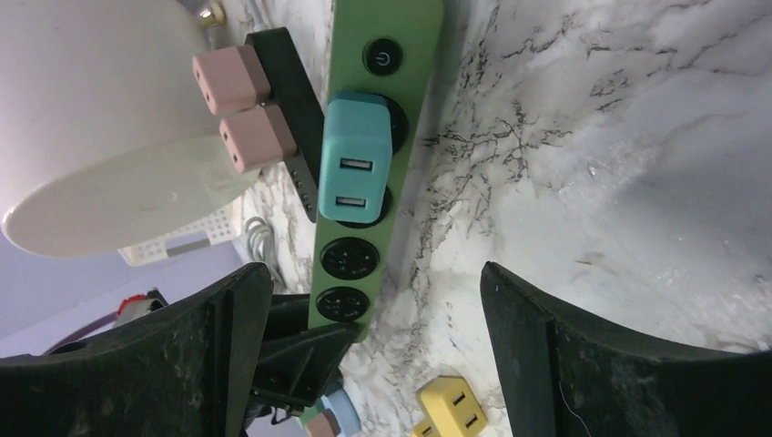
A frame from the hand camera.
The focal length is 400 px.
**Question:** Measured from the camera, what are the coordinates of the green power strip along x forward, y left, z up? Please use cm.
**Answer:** (16.1, 0.5, 8.1)

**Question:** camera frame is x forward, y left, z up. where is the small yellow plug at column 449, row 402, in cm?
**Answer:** (28.9, -4.5, -13.4)

